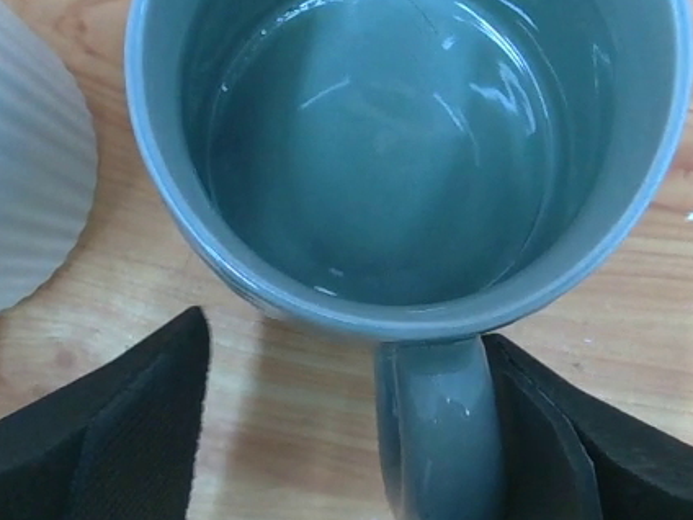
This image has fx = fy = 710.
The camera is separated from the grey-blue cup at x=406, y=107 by 16.7 cm.
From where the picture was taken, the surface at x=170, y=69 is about 12.2 cm away.
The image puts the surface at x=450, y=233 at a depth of 16.6 cm.
